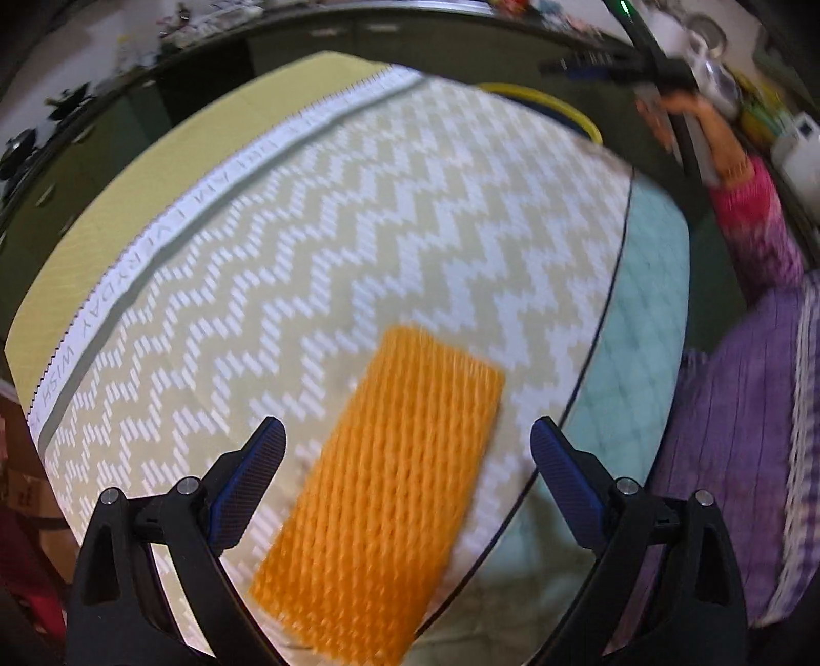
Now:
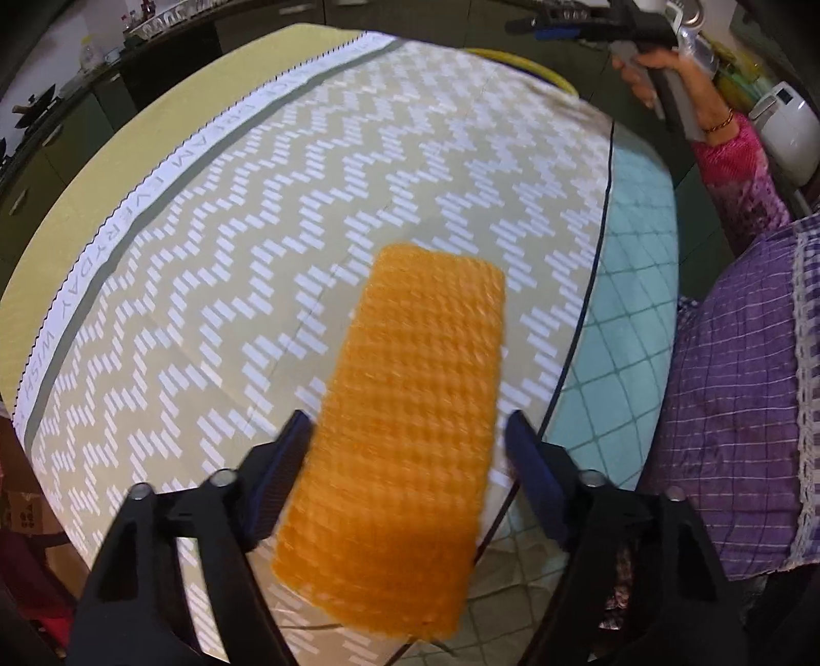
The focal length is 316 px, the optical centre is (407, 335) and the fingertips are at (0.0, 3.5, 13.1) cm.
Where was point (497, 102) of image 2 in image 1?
[517, 154]
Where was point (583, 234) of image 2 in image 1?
[587, 307]
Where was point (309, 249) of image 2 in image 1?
[316, 313]
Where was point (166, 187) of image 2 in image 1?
[187, 224]
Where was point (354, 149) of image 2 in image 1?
[367, 205]
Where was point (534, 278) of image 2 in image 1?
[530, 356]
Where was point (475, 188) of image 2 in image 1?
[483, 256]
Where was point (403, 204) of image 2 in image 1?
[410, 272]
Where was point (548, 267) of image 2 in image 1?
[546, 343]
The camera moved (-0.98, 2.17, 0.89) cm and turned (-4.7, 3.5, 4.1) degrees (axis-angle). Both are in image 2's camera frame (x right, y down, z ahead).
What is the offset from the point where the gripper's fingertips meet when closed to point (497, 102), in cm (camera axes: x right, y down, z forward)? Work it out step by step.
In image 1: (517, 154)
Lens distortion: too large to triangulate
Depth ≈ 21.5 cm
Right of the camera ≈ 8.0 cm
Down from the camera ≈ -20.7 cm
Offset = (right, down, depth) - fingertips = (8.0, -20.7, 21.5) - (0.0, 3.5, 13.1) = (8.0, -24.2, 8.4) cm
Is that point where the fingertips would close? no
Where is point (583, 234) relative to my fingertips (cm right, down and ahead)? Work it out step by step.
In image 1: (587, 307)
Lens distortion: too large to triangulate
Depth ≈ 16.0 cm
Right of the camera ≈ 10.5 cm
Down from the camera ≈ -6.0 cm
Offset = (right, down, depth) - fingertips = (10.5, -6.0, 16.0) - (0.0, 3.5, 13.1) = (10.5, -9.5, 2.9) cm
Is that point where the fingertips would close? no
